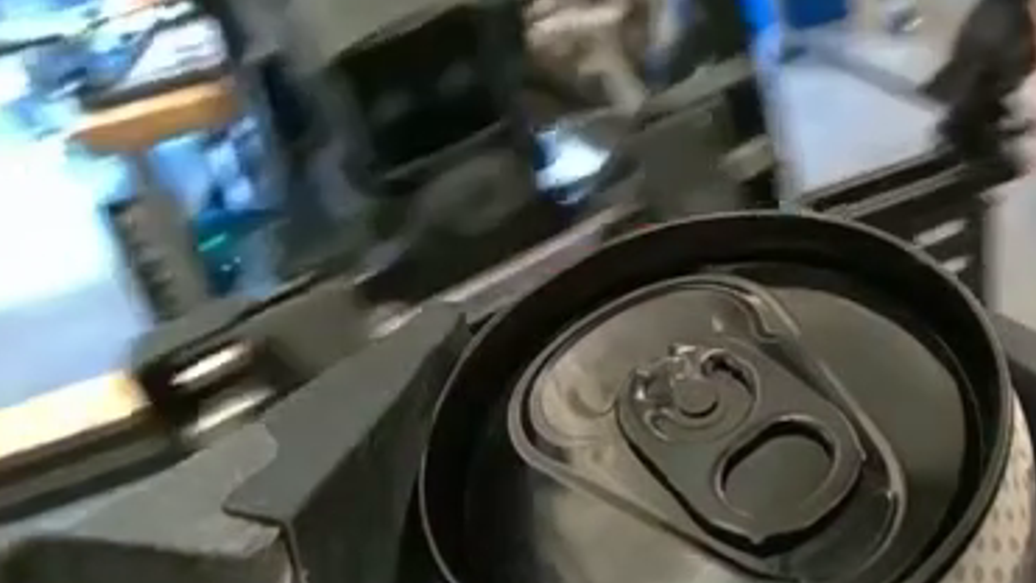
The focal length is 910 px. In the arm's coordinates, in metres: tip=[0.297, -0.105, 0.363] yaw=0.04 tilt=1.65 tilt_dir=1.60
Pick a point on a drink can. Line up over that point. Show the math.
Drink can: pixel (721, 425)
Going straight down, the gripper lands at: (714, 357)
Gap right in the picture ≈ -0.001 m
Gap up in the picture ≈ -0.025 m
Picture right, in the arm's axes = (cos(yaw), sin(yaw)) = (cos(0.04), sin(0.04)) = (0.999, 0.040)
Picture up, in the arm's axes = (-sin(yaw), cos(yaw)) = (-0.040, 0.999)
Move = gap right * picture right + gap up * picture up = -0.001 * (0.999, 0.040) + (-0.025) * (-0.040, 0.999) = (0.000, -0.025) m
New position = tip + move = (0.297, -0.105) + (0.000, -0.025) = (0.297, -0.130) m
Length of the move = sqrt(0.000^2 + (-0.025)^2) = 0.025 m
Lined up before the move (within 0.02 m)? 0.025 >= 0.02, so no
